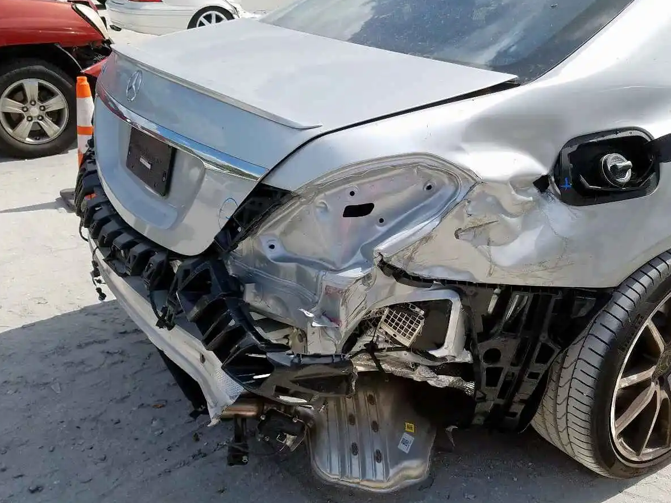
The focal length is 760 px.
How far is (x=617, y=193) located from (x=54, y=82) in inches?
203

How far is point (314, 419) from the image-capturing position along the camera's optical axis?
2.47 meters

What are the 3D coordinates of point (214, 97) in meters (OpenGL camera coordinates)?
(-0.36, 0.46, -2.29)

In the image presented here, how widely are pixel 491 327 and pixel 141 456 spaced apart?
1.44 metres

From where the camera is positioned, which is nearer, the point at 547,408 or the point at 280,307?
the point at 280,307

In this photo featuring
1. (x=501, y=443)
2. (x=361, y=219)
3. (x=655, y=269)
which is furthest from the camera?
(x=501, y=443)

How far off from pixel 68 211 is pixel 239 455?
129 inches

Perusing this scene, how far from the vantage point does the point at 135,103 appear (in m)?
2.61

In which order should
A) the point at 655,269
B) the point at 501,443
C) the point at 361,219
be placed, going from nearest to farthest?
the point at 361,219
the point at 655,269
the point at 501,443

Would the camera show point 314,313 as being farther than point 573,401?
No

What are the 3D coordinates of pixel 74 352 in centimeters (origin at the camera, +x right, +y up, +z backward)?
(-119, -46, -351)

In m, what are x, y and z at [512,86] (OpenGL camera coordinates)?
(0.50, 0.47, -2.17)

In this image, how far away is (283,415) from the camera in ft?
7.62

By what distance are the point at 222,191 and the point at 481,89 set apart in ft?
2.57

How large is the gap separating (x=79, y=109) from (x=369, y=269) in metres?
3.82

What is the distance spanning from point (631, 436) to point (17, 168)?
5113 mm

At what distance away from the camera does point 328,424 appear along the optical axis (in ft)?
8.67

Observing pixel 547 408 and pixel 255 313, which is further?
pixel 547 408

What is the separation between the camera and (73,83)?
631cm

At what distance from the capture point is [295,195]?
78.6 inches

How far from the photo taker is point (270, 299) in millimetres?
2089

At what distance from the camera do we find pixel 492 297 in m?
2.18

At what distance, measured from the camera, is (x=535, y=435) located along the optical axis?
9.84 ft
